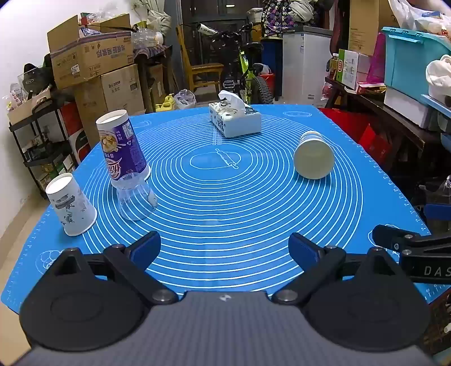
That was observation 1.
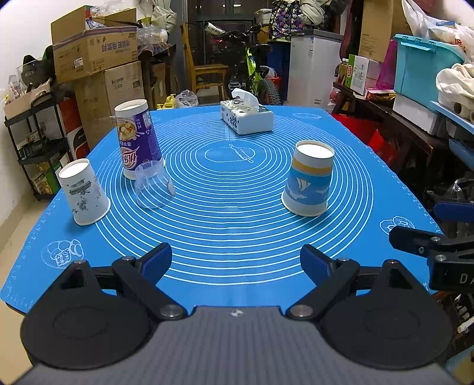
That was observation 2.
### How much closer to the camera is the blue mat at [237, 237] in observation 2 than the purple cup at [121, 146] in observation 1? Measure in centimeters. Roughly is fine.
4 cm

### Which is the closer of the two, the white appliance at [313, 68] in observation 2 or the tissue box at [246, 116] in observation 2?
the tissue box

